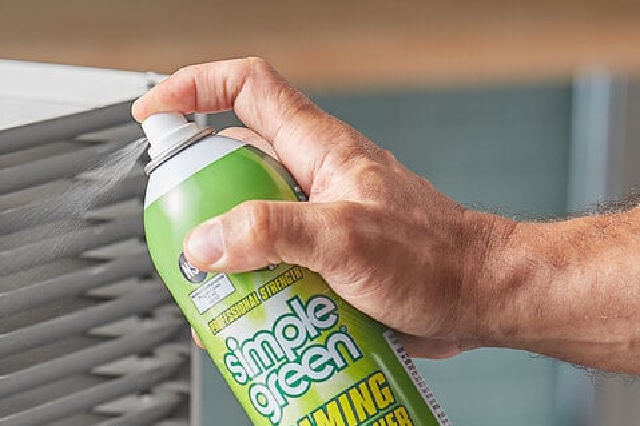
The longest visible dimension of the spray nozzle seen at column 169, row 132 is 2.5 centimetres.
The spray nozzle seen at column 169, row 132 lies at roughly 83.3 centimetres from the camera.
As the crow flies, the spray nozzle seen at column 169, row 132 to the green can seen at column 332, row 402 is 12.4 centimetres.
